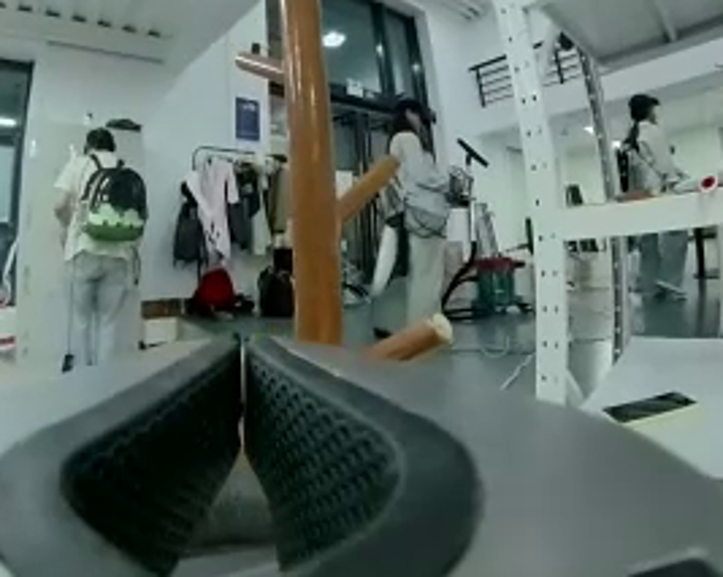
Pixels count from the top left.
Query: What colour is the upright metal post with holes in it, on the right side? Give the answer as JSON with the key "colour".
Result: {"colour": "white"}
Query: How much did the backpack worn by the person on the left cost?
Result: I can't tell what the backpack cost from a photo.
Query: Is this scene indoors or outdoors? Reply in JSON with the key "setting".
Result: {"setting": "indoors"}
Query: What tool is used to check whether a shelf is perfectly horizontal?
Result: A spirit level
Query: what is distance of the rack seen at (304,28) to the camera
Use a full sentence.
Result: The camera is separated from the rack seen at (304,28) by 0.24 m.
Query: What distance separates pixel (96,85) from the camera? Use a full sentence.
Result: In this image, the depth of pixel (96,85) is roughly 2.65 m.
